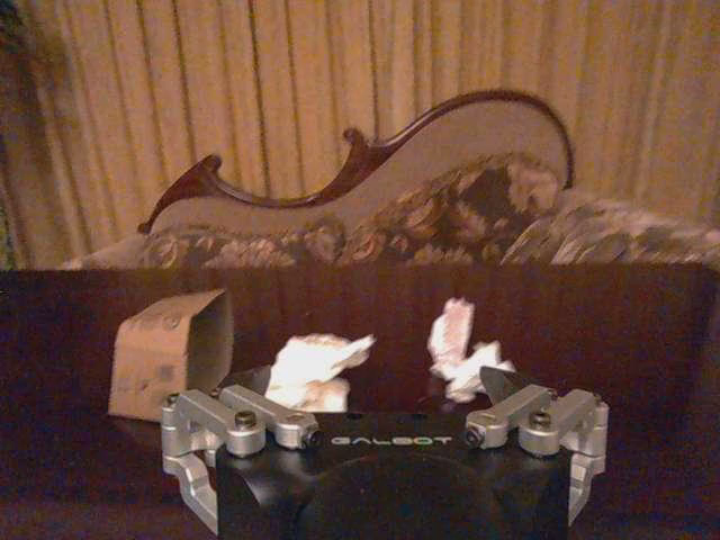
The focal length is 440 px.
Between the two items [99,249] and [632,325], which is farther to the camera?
[99,249]

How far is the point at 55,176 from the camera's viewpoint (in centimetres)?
227.6

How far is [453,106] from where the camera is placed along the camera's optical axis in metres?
1.576

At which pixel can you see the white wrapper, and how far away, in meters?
[311,369], 0.252 meters

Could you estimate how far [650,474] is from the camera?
224mm

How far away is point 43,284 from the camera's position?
0.533 m

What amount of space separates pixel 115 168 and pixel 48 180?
1.206 ft

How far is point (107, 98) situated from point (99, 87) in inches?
2.37

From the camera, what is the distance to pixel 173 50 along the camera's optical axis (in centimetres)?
205.9

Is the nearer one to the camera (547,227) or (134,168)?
(547,227)

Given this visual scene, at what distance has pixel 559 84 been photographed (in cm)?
199.1

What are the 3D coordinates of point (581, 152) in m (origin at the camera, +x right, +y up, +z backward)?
(1.080, 0.580, -2.102)

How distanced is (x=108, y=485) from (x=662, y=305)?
470 mm

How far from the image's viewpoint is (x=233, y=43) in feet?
6.654

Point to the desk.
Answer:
[629,336]

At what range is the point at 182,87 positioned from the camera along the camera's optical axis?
2.114m

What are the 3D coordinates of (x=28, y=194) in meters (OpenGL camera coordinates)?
(-1.750, 0.423, -2.330)

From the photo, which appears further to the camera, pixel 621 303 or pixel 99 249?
pixel 99 249

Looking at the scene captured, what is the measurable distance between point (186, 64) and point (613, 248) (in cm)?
202.9
